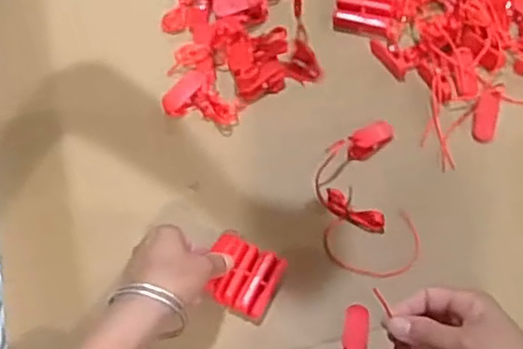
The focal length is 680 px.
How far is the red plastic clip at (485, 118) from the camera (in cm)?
65.0
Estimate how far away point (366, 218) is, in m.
0.606
